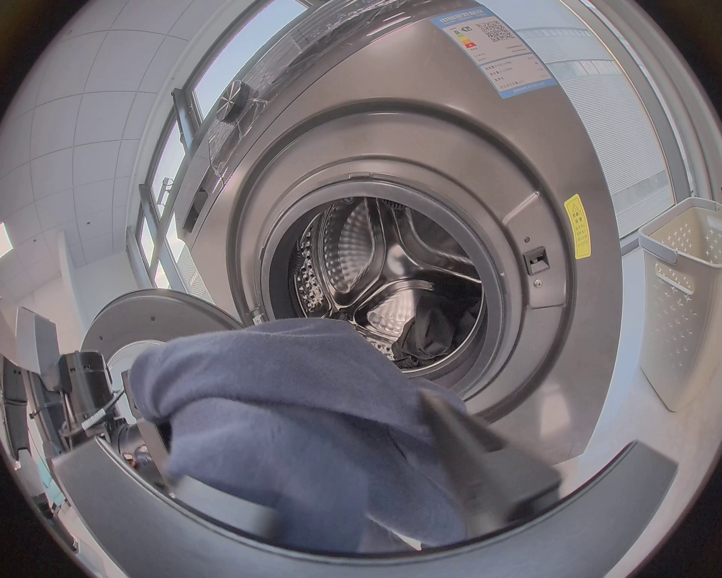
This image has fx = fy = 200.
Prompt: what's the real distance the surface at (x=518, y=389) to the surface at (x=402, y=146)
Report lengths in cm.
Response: 29.7 cm.

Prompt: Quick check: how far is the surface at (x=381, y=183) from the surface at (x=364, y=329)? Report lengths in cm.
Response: 47.2 cm.

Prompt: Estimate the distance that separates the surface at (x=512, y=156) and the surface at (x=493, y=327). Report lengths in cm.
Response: 15.8 cm.

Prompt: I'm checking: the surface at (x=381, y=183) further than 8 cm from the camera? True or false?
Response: True.

